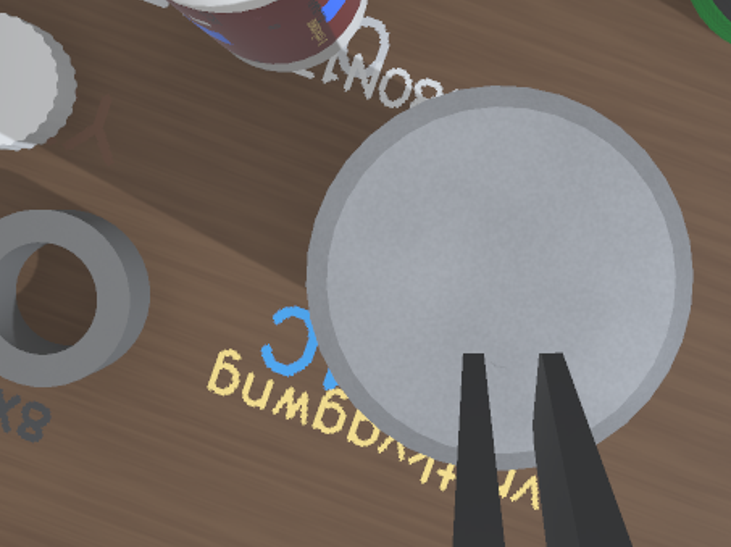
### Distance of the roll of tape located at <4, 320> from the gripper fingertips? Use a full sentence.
The distance from the fingertips to the roll of tape is 20.8 cm.

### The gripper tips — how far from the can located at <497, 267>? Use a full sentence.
The distance from the fingertips to the can located at <497, 267> is 5.1 cm.

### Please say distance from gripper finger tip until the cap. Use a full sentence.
The gap between the jaw tips and the cap is about 21.3 cm.

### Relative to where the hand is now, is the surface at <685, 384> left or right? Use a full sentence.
With the gripper as reference, the surface at <685, 384> sits to the right.

